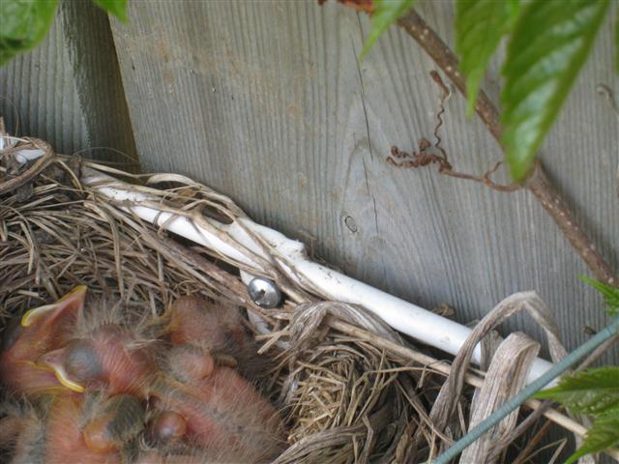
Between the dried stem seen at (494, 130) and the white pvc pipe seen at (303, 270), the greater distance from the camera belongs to the white pvc pipe.
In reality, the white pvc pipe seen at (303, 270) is 0.4 inches wide.
